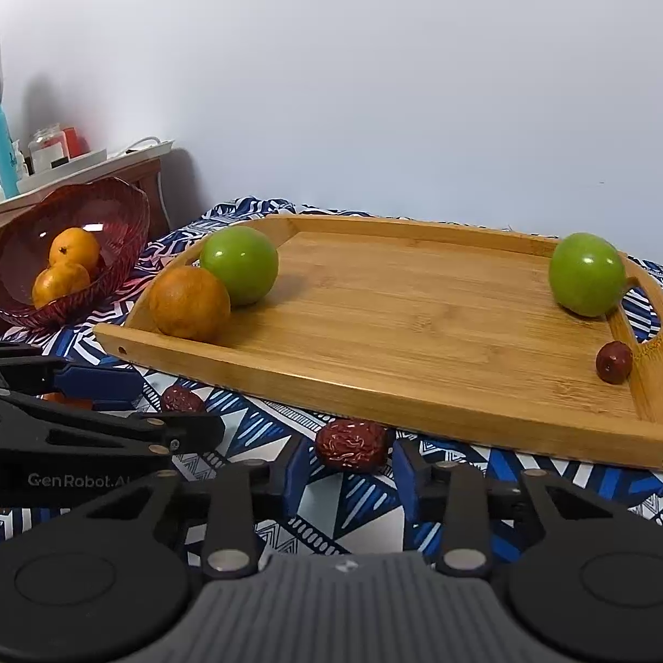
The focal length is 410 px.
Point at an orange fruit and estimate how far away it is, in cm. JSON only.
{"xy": [188, 302], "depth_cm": 21.1}
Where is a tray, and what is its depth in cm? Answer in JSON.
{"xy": [435, 329], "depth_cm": 24.5}
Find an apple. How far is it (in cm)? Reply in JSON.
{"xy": [239, 256], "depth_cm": 25.5}
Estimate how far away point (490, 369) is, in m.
0.210
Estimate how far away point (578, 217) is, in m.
0.461
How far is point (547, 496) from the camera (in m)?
0.074
